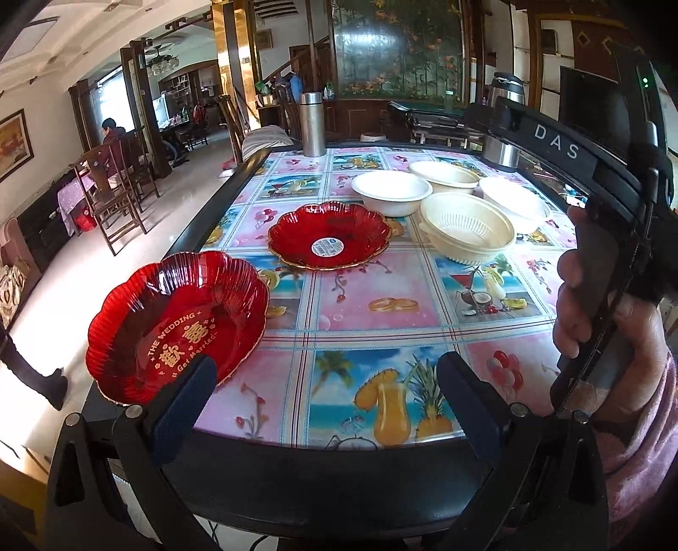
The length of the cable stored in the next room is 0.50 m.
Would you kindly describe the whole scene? A dark-edged table with a bright fruit-and-flower cover stands in a spacious room, with red plates, pale bowls and metal flasks on it. A hand on the right holds a black device marked DAS, and dark gripper jaws reach in from the bottom. Wooden chairs, a seated person and a framed picture can be seen in the background.
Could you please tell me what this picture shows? It shows a table with a colorful patterned cover, holding red scalloped plates, pale bowls and metal flasks, seen from a gripper's camera inside a home.
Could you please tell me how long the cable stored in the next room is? The cable stored in the next room is 0.50 m long.
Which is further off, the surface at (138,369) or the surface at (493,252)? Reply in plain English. The surface at (493,252), it's more distant.
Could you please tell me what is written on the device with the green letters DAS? It says DAS, but the letters are white.
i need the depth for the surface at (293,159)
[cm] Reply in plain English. Somewhere near 67.5 centimetres.
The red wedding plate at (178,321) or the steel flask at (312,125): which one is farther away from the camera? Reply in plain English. That's the steel flask.
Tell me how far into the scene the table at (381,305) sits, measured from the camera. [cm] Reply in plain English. I'd say 27.2 centimetres.
